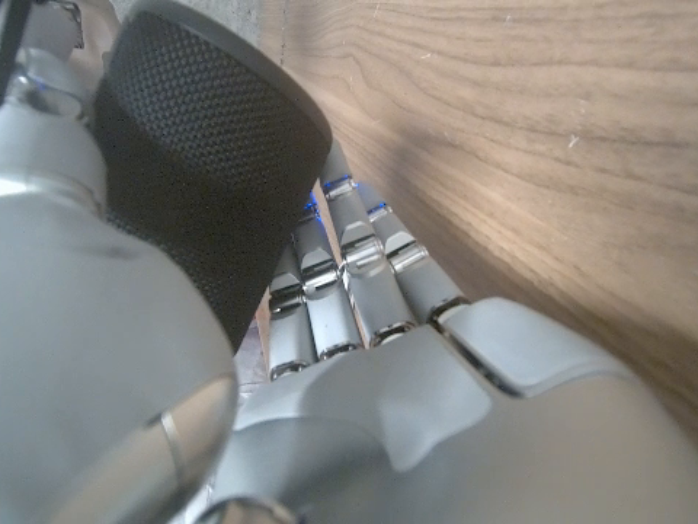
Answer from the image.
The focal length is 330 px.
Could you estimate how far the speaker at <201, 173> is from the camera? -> approximately 0.09 m
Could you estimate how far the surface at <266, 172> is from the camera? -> approximately 0.10 m
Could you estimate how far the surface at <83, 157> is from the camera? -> approximately 0.07 m
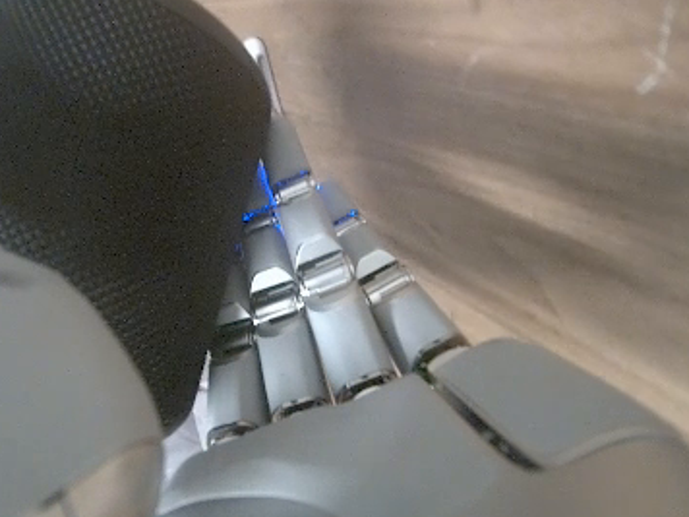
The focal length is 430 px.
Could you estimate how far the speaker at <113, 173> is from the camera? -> approximately 0.09 m
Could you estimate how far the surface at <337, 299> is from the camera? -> approximately 0.10 m
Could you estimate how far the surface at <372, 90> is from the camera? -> approximately 0.22 m
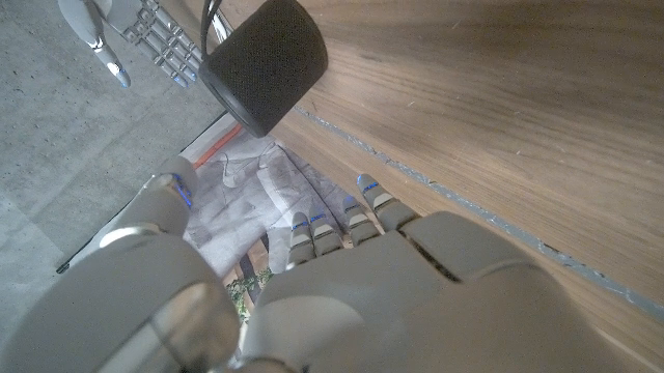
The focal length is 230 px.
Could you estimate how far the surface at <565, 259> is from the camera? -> approximately 0.19 m
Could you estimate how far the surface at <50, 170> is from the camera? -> approximately 0.75 m
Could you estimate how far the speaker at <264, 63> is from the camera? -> approximately 0.20 m
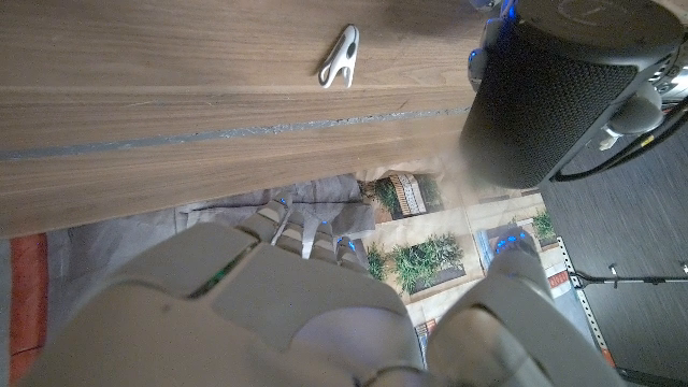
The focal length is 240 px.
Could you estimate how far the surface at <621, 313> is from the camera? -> approximately 1.66 m
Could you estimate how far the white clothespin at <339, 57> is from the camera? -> approximately 0.23 m
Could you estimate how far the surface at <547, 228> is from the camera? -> approximately 0.95 m
